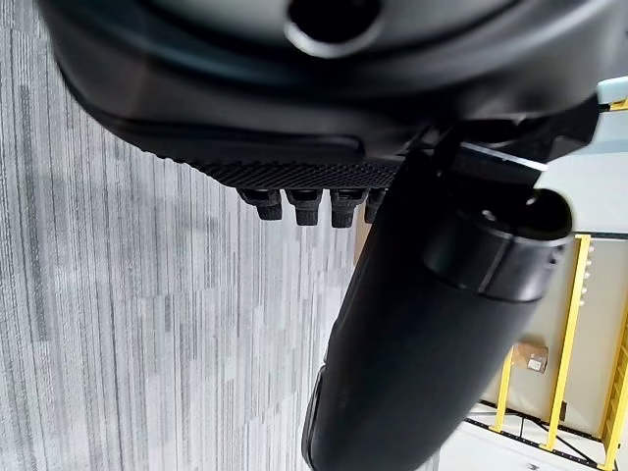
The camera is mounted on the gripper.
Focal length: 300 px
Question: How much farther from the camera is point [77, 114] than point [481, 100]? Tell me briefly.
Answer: 46.1 centimeters, approximately.

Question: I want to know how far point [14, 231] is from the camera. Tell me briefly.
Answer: It's roughly 46.7 centimeters from the lens.

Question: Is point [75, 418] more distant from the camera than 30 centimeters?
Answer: yes

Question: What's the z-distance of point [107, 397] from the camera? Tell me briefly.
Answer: Around 62.3 centimeters.

